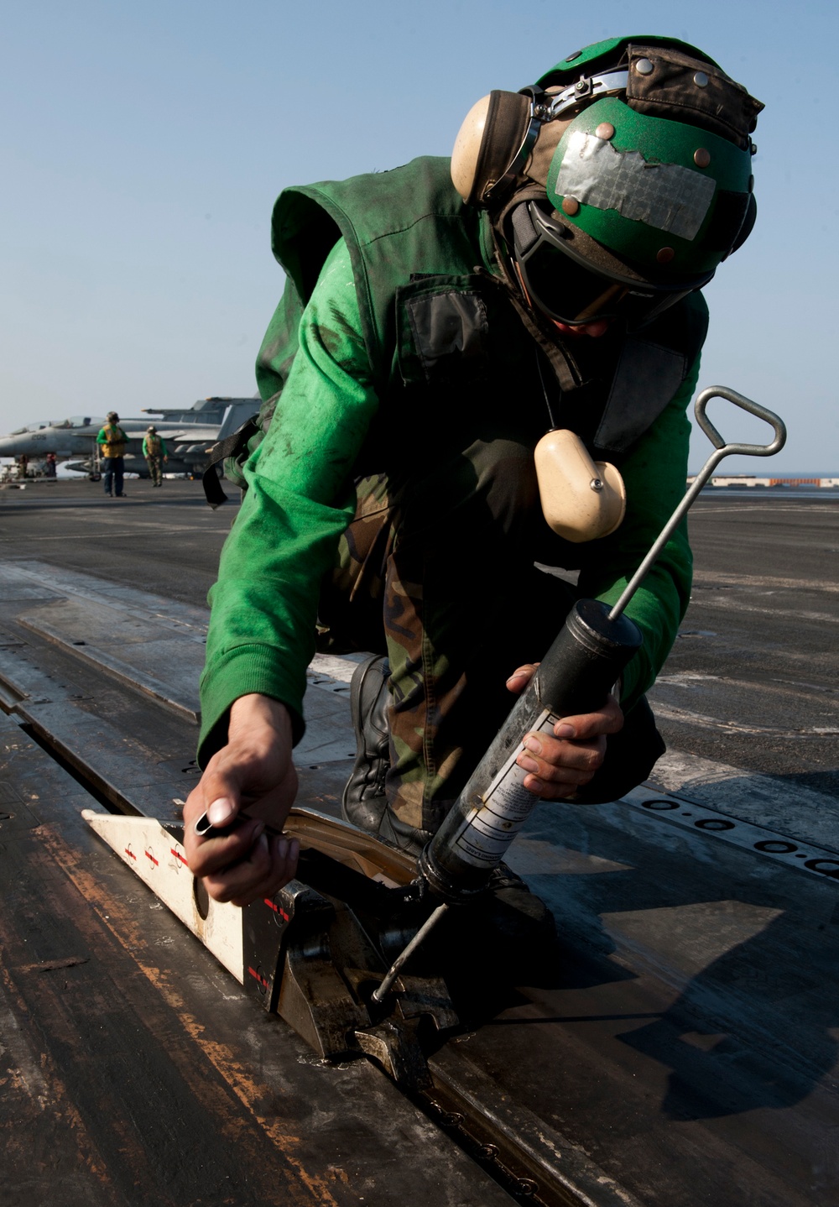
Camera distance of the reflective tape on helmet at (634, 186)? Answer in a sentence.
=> The range from the camera to the reflective tape on helmet at (634, 186) is 5.0 feet.
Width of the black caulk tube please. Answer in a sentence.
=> Edge to edge, the black caulk tube spans 0.2 feet.
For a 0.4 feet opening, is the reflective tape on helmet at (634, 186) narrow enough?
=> Yes.
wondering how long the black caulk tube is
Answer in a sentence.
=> The length of the black caulk tube is about 1.0 feet.
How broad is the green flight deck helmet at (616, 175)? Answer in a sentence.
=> The physical width of the green flight deck helmet at (616, 175) comes out to 0.9 feet.
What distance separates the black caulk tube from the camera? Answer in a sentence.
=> As far as I can tell, the black caulk tube is 4.6 feet from the camera.
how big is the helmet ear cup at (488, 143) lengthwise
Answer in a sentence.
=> The real-world length of the helmet ear cup at (488, 143) comes to approximately 0.4 feet.
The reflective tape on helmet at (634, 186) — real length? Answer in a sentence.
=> Taking its longest dimension, the reflective tape on helmet at (634, 186) measures about 0.5 feet.
